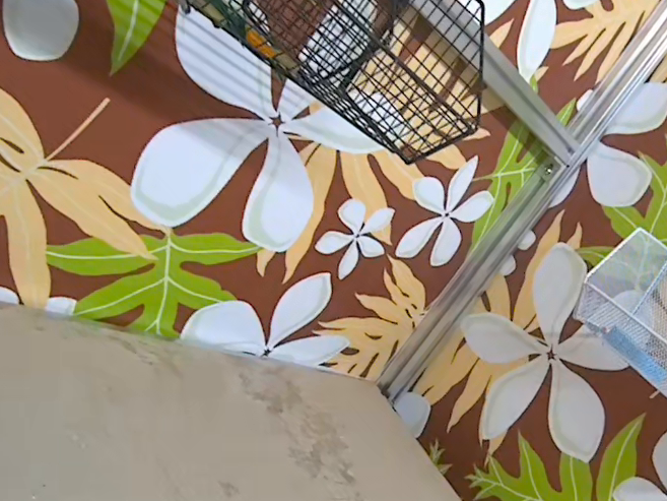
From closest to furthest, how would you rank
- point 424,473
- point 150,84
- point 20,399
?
point 20,399 < point 150,84 < point 424,473

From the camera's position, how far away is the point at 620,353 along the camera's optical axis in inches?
25.54

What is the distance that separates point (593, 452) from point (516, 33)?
17.92 inches

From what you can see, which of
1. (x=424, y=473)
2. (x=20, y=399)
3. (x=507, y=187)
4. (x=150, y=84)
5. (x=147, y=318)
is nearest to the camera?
(x=20, y=399)

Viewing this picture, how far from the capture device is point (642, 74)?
0.842 m

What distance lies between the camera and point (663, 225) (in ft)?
2.542

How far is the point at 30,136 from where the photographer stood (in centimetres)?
57.6

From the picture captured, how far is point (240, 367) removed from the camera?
72.9cm

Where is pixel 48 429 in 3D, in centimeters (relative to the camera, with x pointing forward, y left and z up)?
(50.1, 18.5, -11.7)

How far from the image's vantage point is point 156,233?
0.670 m

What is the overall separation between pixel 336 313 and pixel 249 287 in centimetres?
13.6

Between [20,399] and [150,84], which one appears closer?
[20,399]

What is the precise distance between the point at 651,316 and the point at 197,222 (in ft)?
1.654

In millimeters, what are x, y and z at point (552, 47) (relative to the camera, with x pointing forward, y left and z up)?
(777, -253, 213)

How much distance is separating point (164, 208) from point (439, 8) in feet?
0.962

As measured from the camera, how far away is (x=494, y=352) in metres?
0.895

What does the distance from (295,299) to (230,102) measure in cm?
24.2

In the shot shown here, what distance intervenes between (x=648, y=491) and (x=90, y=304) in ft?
1.975

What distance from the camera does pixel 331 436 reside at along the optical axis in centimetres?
72.0

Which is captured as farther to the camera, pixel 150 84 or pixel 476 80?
pixel 476 80

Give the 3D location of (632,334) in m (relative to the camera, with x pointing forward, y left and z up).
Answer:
(0.646, -0.305, -0.079)

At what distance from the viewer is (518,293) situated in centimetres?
89.4
